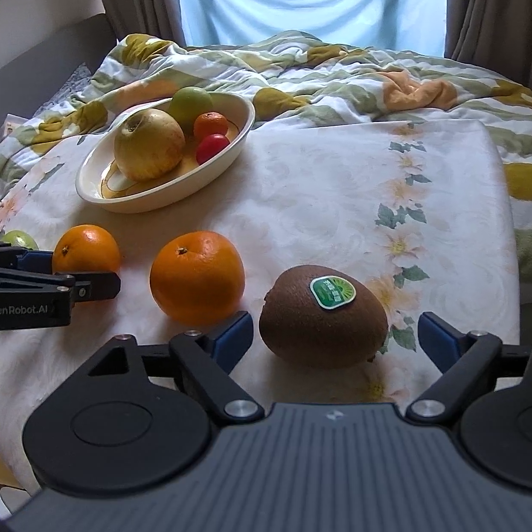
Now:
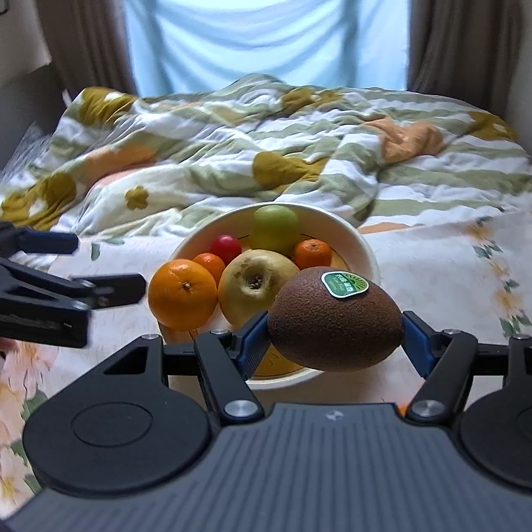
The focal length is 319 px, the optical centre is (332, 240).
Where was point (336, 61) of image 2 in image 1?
[377, 25]
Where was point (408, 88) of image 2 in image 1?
[446, 58]
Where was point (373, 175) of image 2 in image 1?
[368, 116]
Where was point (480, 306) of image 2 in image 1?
[361, 188]
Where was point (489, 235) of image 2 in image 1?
[418, 136]
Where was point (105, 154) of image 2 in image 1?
[135, 87]
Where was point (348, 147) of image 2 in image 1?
[347, 87]
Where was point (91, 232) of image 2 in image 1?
hidden
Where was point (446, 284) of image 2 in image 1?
[332, 164]
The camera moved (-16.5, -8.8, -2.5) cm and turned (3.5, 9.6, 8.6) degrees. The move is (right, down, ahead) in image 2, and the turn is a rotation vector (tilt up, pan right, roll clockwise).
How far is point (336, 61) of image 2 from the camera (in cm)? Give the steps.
Same point in image 1: (377, 25)
Lens distortion: too large to triangulate
Depth ≈ 125.5 cm
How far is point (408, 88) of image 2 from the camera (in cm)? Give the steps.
Same point in image 1: (446, 58)
Lens distortion: too large to triangulate
Depth ≈ 126.3 cm
